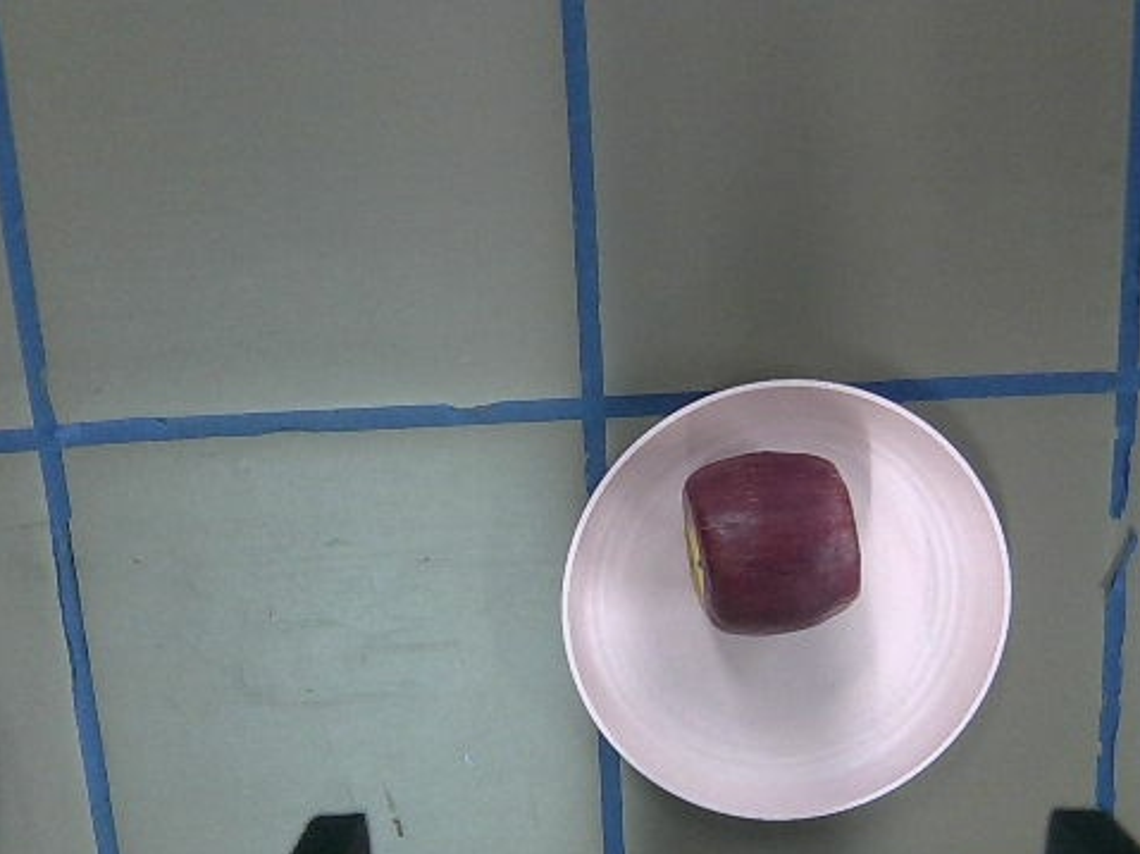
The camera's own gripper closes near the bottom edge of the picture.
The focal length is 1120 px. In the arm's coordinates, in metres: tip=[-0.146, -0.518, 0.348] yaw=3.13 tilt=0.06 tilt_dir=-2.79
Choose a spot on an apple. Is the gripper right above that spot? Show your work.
Apple: pixel (773, 537)
Going straight down, the gripper lands at: (626, 516)
Offset right in the image ~ 0.054 m
Offset up in the image ~ 0.000 m
Image right, in the arm's axes = (cos(yaw), sin(yaw)) = (cos(3.13), sin(3.13)) = (-1.000, 0.012)
Image up, in the arm's axes = (-sin(yaw), cos(yaw)) = (-0.012, -1.000)
Move = offset right * image right + offset up * image up = 0.054 * (-1.000, 0.012) + 0.000 * (-0.012, -1.000) = (-0.054, 0.001) m
Goal = tip + move = (-0.146, -0.518) + (-0.054, 0.001) = (-0.200, -0.517) m
Length of the move = sqrt((-0.054)**2 + 0.001**2) = 0.054 m
Lined up (within 0.02 m)? 0.054 >= 0.02, so no
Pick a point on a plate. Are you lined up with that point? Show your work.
Plate: pixel (800, 726)
Going straight down, the gripper lands at: (626, 516)
Offset right in the image ~ 0.079 m
Offset up in the image ~ -0.102 m
Image right, in the arm's axes = (cos(yaw), sin(yaw)) = (cos(3.13), sin(3.13)) = (-1.000, 0.012)
Image up, in the arm's axes = (-sin(yaw), cos(yaw)) = (-0.012, -1.000)
Move = offset right * image right + offset up * image up = 0.079 * (-1.000, 0.012) + (-0.102) * (-0.012, -1.000) = (-0.078, 0.103) m
Goal = tip + move = (-0.146, -0.518) + (-0.078, 0.103) = (-0.224, -0.415) m
Length of the move = sqrt((-0.078)**2 + 0.103**2) = 0.129 m
Lined up (within 0.02 m)? 0.129 >= 0.02, so no
